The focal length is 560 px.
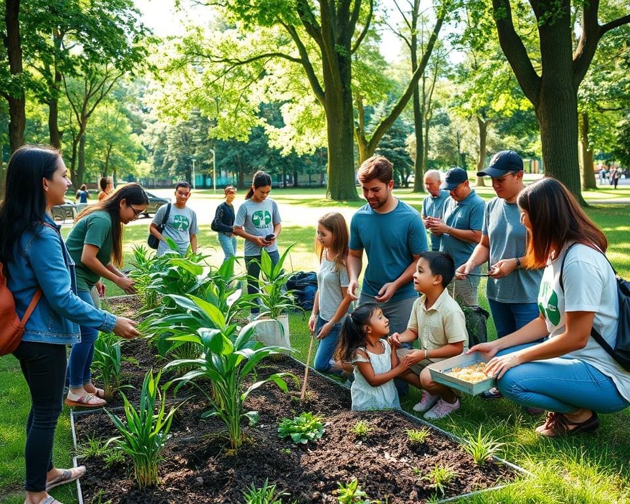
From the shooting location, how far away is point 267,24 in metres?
17.1

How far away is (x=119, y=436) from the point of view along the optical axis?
3598mm

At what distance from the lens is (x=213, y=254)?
487 inches

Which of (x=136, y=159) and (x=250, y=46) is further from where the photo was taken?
(x=136, y=159)

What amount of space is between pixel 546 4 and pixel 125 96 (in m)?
41.4

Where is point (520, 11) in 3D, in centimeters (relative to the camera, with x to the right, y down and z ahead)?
(573, -672, 1551)

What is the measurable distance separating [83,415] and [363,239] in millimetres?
2480

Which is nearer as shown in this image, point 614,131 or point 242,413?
point 242,413

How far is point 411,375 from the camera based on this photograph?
4.14m

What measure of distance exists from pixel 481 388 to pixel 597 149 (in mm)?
36102

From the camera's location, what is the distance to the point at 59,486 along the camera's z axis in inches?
122

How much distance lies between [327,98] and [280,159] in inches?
1439

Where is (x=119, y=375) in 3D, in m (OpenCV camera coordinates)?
(-1.60, 1.01, 4.55)

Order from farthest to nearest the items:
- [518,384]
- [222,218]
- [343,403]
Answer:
[222,218], [343,403], [518,384]

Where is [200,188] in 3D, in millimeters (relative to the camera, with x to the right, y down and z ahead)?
(-14208, -7938, 68875)

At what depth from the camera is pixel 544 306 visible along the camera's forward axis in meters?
3.45

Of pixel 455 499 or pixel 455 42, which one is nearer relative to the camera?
pixel 455 499

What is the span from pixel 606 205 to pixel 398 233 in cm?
1979

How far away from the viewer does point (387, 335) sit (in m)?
4.50

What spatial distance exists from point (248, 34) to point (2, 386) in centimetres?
2269

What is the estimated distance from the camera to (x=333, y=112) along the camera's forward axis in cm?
2245

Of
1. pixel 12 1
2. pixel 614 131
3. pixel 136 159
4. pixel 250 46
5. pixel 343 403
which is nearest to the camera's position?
pixel 343 403

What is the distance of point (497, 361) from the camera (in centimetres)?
355
